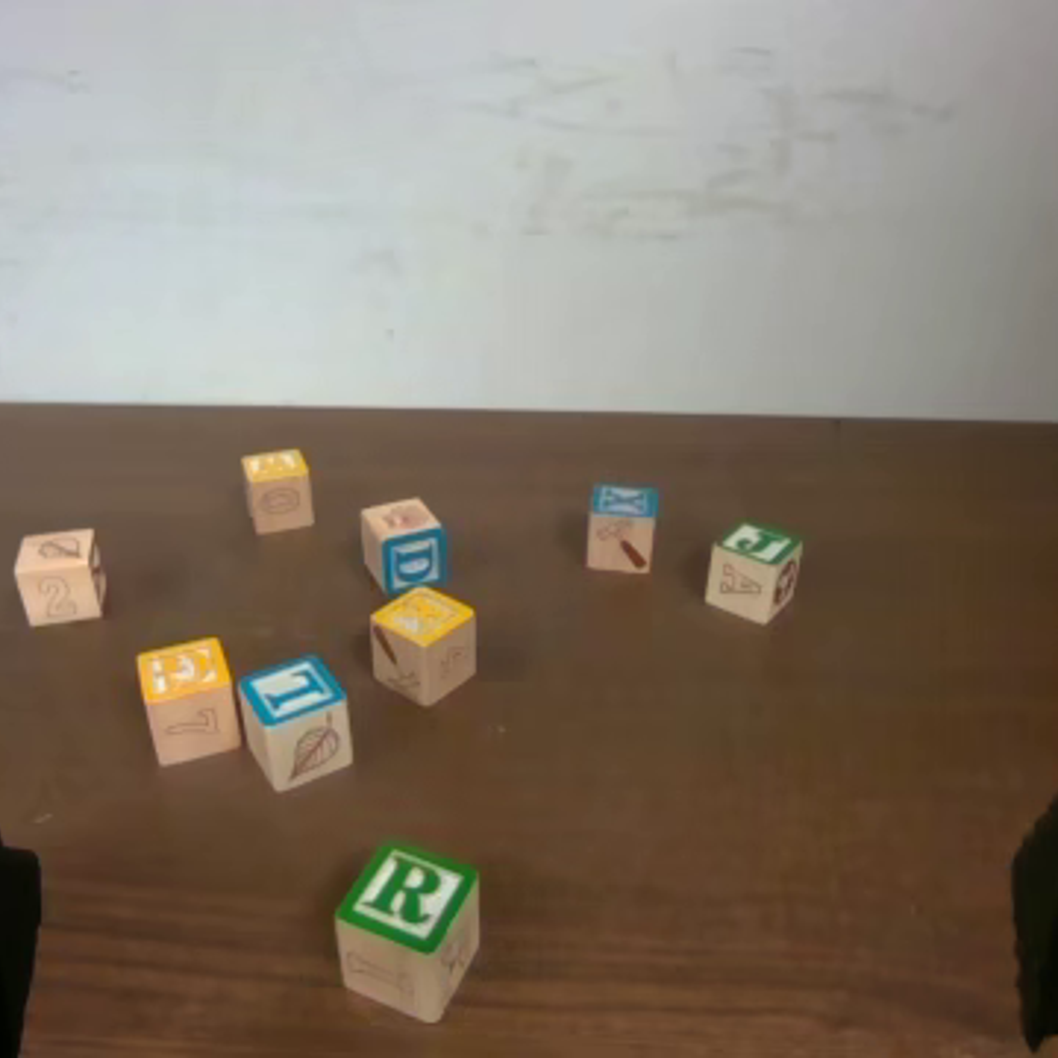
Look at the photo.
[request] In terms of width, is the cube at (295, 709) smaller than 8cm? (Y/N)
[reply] Y
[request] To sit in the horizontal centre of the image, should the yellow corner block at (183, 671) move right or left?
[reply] right
